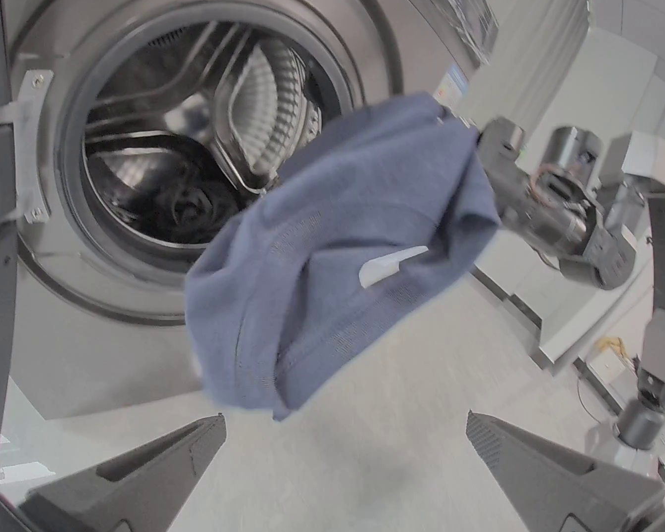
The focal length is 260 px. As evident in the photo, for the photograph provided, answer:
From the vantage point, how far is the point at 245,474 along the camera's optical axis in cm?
37.3

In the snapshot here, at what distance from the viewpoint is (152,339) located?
1.023ft

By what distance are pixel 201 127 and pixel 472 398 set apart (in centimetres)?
114.9

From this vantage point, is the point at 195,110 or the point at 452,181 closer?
the point at 452,181

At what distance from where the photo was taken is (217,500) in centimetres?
31.3

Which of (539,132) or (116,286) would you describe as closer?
(116,286)

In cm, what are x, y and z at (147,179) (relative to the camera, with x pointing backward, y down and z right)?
(-43.2, -17.6, -36.1)

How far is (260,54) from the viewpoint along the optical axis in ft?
1.372

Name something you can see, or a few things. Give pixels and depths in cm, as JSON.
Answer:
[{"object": "navy garment", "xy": [342, 246], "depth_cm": 15.0}]

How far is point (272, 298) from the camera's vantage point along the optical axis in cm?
13.5

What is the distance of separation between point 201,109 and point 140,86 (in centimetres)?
11.6

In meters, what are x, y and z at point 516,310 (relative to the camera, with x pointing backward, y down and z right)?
(-2.143, 0.403, 1.795)

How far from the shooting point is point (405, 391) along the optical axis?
28.53 inches

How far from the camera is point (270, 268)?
134 mm

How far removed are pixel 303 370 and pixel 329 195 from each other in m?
0.100

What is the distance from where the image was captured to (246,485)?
35.6 cm

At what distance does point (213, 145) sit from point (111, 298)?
0.348 metres

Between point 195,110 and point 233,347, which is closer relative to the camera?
point 233,347
